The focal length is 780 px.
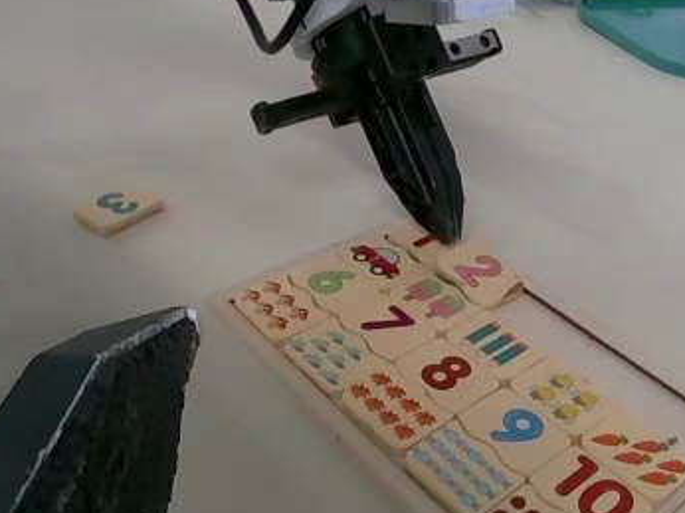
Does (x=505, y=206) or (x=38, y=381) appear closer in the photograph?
(x=38, y=381)

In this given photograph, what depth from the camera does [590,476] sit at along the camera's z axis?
26.4cm

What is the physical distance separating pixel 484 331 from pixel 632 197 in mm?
153

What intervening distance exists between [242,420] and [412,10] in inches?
6.76

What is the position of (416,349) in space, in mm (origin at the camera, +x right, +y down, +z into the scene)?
(30, 38, 314)

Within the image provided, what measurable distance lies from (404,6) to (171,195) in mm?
163

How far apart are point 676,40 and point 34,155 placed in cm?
49.4

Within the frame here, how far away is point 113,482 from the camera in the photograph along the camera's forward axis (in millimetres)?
76

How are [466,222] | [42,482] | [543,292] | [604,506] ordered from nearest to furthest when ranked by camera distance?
[42,482]
[604,506]
[543,292]
[466,222]

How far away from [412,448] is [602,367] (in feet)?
0.303

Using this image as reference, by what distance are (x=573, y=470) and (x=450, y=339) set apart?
0.252 ft

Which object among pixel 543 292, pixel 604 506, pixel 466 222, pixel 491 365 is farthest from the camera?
pixel 466 222

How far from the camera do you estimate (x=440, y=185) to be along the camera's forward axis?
14.36 inches

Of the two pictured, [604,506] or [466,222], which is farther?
[466,222]

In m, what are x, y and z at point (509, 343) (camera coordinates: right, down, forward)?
(0.070, 0.036, 0.319)

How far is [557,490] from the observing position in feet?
0.851

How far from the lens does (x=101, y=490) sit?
0.073m

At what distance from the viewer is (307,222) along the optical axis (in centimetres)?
38.9

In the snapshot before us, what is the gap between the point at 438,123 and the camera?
368mm

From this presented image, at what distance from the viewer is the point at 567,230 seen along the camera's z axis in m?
0.391

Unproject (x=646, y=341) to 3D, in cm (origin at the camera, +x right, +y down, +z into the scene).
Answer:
(13.1, 3.7, 32.5)

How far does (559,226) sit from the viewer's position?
0.394 meters

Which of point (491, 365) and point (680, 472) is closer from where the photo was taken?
point (680, 472)
